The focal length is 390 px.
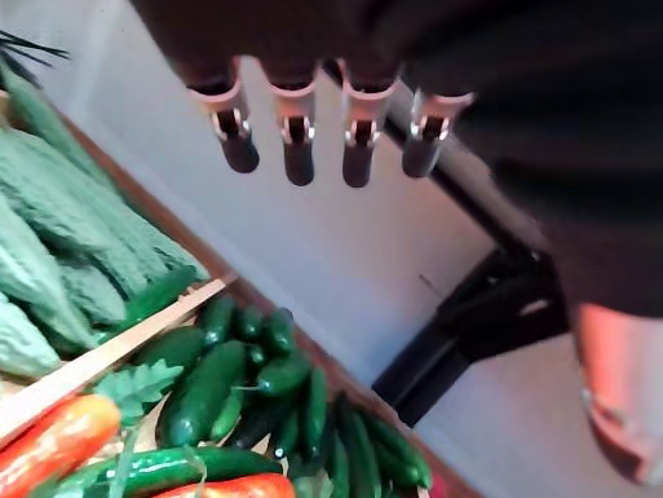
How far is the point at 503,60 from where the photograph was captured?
0.055 meters

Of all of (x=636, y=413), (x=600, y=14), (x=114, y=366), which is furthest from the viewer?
(x=114, y=366)

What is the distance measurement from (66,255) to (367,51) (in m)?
0.358

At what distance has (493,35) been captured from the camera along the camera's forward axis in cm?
5.3

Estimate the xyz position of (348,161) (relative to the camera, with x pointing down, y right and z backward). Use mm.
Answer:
(-40, 8, -180)

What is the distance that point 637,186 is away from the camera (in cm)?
6.3

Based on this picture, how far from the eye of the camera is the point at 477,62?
5.8 cm

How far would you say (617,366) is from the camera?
10.6cm

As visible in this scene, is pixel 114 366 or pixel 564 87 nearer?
pixel 564 87

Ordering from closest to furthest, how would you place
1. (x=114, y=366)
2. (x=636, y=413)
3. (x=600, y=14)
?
(x=600, y=14) → (x=636, y=413) → (x=114, y=366)

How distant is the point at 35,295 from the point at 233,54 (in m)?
0.264

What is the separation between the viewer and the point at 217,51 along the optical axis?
75mm

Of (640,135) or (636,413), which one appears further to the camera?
(636,413)

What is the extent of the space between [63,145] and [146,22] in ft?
1.559

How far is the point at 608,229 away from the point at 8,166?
411 millimetres

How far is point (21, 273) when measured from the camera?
25.7 cm

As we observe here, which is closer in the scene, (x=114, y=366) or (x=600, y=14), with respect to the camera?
(x=600, y=14)

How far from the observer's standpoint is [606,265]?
82mm

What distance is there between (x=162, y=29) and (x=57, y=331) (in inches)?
10.63

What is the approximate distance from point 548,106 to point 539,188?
0.020m

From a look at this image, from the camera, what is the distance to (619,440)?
0.127 m

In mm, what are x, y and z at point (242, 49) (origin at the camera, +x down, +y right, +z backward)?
(-36, -16, -73)

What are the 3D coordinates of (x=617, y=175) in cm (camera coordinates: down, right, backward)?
(-1.2, 4.6, -6.2)
